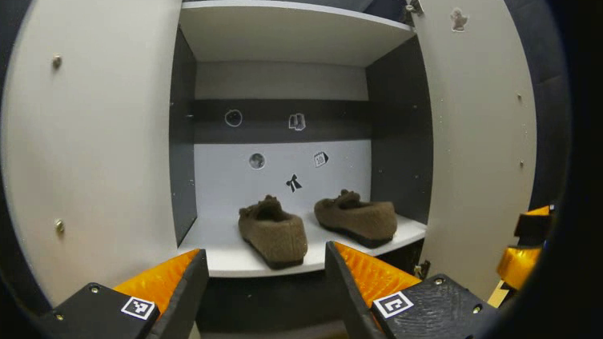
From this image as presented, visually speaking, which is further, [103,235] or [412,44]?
[412,44]

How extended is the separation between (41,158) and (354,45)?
1.877 feet

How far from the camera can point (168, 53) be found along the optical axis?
0.281 meters

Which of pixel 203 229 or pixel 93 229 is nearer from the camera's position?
pixel 93 229

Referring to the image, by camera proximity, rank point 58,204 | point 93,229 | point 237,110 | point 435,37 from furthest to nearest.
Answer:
point 237,110, point 435,37, point 93,229, point 58,204

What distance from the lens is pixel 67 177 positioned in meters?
0.111

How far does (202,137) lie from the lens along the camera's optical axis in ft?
1.741

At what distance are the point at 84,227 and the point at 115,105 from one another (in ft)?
0.397

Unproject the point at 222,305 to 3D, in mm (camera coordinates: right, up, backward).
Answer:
(-158, -369, -491)

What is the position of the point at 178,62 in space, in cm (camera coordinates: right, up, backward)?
(-20.3, 19.9, -35.4)

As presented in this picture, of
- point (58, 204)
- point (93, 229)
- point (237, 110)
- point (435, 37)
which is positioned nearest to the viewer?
point (58, 204)

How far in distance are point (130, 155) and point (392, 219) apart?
378 millimetres

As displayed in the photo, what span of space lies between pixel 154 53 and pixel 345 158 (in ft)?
1.781

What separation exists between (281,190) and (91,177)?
0.492m

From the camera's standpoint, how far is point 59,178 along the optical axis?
0.102 meters

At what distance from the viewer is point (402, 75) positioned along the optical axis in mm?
506

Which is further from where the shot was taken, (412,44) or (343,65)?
(343,65)

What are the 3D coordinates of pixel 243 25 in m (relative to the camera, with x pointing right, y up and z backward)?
(-0.095, 0.288, -0.376)

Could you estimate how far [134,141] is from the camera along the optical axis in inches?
8.49

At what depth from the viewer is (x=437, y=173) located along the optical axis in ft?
1.456

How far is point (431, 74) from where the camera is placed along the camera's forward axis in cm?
41.3

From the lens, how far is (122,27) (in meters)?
0.148

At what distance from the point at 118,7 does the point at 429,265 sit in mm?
659
